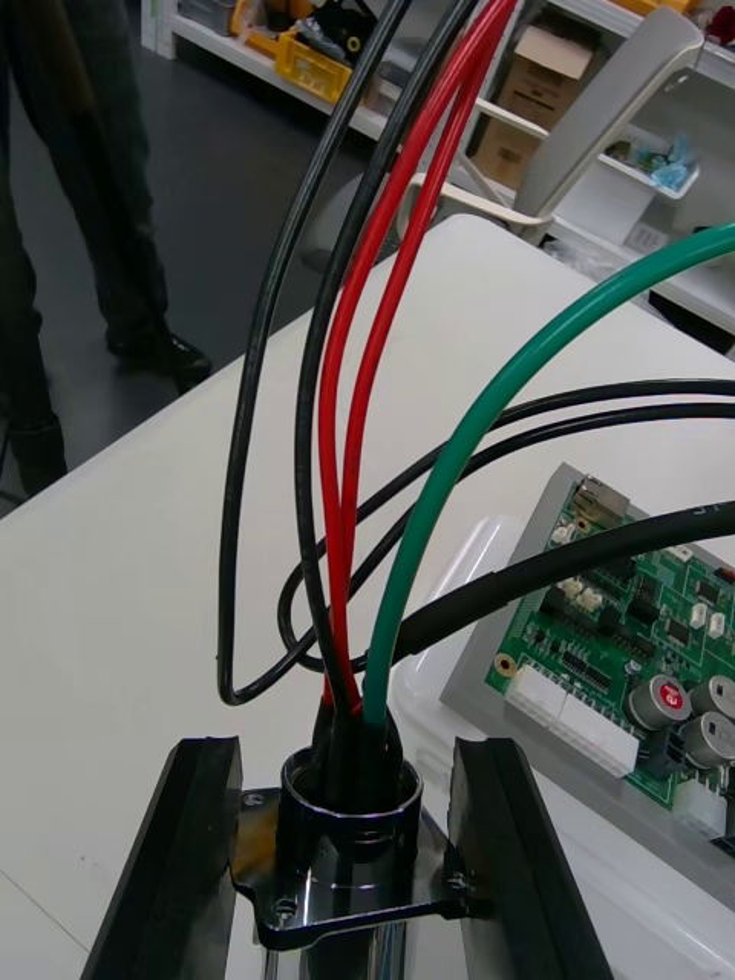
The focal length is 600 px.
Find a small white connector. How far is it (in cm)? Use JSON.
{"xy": [529, 689], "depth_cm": 22.9}
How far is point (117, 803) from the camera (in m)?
0.307
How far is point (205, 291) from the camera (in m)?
1.800
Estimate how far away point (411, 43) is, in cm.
239.6
